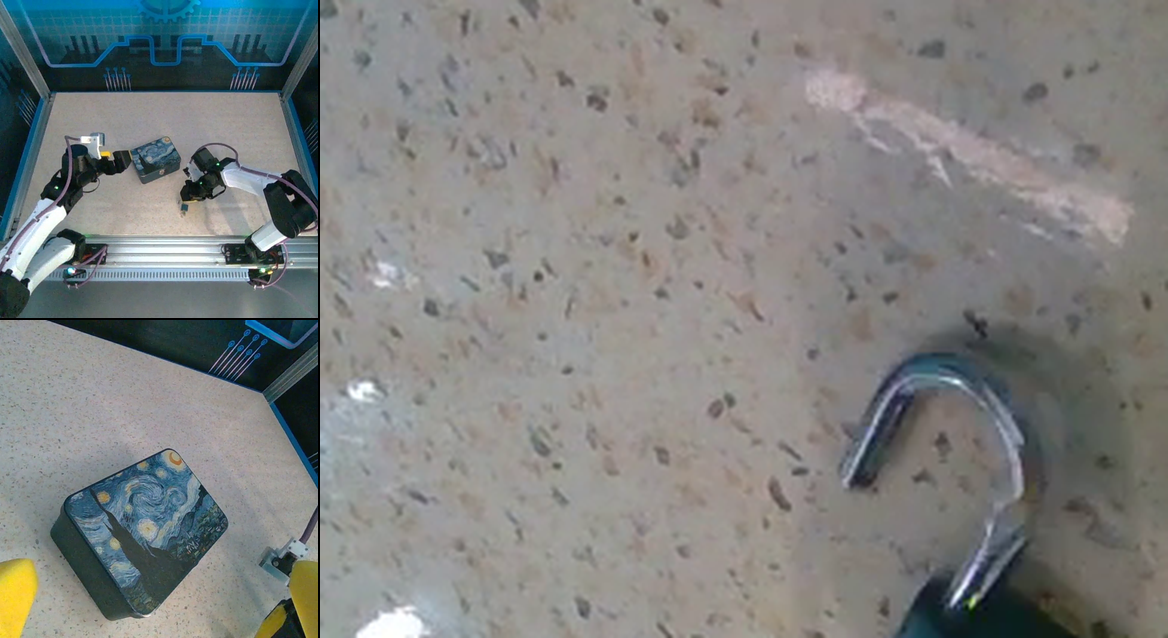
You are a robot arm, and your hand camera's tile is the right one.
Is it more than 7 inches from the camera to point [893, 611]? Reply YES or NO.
NO.

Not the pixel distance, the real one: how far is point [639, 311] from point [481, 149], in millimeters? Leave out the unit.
28

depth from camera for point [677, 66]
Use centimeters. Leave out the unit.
11.9

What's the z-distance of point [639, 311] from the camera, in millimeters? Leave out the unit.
136

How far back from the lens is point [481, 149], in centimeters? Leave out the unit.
14.3

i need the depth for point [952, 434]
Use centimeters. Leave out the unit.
11.5

